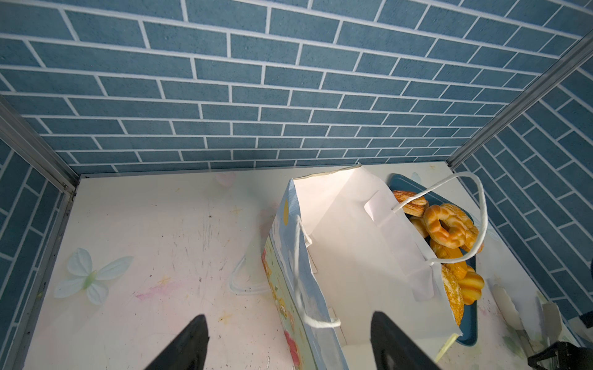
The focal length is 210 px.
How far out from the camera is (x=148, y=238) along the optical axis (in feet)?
1.475

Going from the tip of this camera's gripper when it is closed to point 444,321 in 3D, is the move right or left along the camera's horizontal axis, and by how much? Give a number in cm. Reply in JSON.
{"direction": "right", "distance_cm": 14.9}

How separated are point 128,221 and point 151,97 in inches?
9.91

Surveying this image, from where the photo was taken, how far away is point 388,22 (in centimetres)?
37.4

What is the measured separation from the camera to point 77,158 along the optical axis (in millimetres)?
459

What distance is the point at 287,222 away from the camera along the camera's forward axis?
242mm

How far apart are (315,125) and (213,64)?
0.264m

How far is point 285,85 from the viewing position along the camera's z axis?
42.6 centimetres

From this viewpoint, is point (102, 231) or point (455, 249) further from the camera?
point (455, 249)

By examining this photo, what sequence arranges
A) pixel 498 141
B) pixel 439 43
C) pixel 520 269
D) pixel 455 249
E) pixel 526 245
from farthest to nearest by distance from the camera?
1. pixel 498 141
2. pixel 526 245
3. pixel 520 269
4. pixel 455 249
5. pixel 439 43

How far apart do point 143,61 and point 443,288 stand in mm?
508

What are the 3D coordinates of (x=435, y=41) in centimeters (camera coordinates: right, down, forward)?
(29.8, -30.6, 42.5)

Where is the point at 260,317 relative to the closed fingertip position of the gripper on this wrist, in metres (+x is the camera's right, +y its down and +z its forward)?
(-0.055, 0.160, 0.315)

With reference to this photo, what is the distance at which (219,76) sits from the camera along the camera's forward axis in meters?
0.385

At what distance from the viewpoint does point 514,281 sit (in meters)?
0.580

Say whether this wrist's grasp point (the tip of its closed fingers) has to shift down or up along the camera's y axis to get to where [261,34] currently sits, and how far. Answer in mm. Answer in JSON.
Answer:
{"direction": "up", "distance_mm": 312}

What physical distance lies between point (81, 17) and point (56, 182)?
348 millimetres

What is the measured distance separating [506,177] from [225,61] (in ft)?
2.962

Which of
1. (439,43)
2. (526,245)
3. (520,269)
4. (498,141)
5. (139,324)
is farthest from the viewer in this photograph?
(498,141)

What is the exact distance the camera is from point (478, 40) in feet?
1.463

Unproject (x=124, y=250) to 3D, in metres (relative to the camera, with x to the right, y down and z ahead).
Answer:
(-0.338, 0.091, 0.428)

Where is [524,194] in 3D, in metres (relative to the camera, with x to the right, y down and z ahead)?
(0.735, -0.024, 0.647)

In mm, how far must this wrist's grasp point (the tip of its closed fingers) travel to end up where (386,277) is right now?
235

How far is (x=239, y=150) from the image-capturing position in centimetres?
54.5

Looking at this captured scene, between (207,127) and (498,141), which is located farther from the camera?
(498,141)

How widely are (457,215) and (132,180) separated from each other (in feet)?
2.847

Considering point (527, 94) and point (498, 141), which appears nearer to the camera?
point (527, 94)
